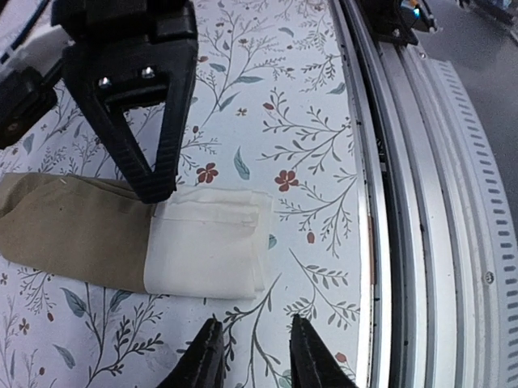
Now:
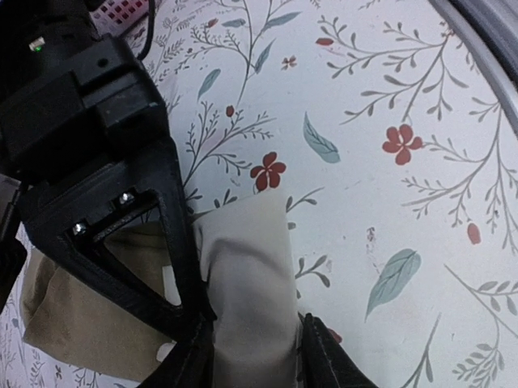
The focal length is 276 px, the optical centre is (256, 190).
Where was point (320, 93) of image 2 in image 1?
[252, 138]
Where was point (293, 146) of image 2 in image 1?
[225, 163]
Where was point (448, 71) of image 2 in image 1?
[333, 149]
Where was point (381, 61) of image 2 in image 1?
[295, 131]
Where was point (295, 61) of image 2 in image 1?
[246, 113]
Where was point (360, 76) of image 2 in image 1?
[279, 136]
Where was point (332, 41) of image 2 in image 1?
[272, 108]
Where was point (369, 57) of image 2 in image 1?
[289, 126]
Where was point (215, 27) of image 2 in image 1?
[204, 63]
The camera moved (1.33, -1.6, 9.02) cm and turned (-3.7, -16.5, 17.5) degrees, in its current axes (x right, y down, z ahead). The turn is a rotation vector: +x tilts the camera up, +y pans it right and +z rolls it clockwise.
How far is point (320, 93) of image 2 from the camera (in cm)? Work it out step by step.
Match in image 1: (252, 138)
Lens distortion: too large to triangulate
Depth by eye ≈ 13.3 cm
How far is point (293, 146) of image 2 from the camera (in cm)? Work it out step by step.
Match in image 1: (225, 163)
Lens distortion: small
Corrected for the turn = (225, 163) rotated by (3.7, 16.5, -17.5) degrees = (294, 143)
Disparity in y = 143 - 146 = -3 px, too small to triangulate
Depth by eye ≈ 12.9 cm
